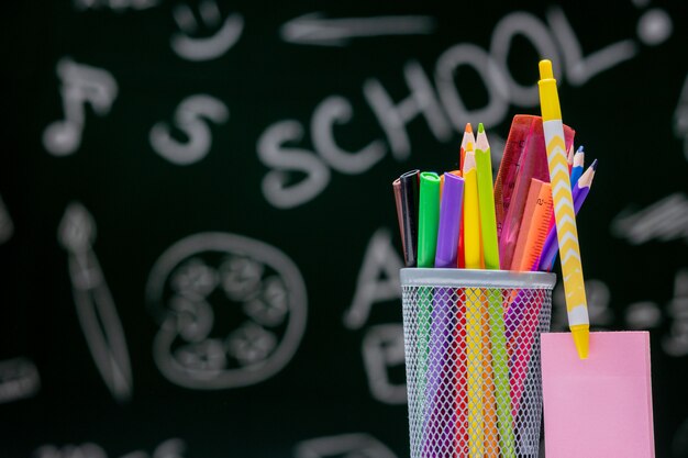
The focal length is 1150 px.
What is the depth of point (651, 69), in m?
0.75
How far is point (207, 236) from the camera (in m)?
0.73
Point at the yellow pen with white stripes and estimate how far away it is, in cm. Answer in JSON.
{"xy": [564, 211], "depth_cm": 55.9}
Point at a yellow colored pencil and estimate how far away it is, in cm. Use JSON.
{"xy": [474, 309], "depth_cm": 57.5}
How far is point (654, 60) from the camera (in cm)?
74.9
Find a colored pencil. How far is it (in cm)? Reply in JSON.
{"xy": [464, 147], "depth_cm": 58.9}
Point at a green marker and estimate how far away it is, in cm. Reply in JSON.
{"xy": [425, 261], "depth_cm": 58.4}
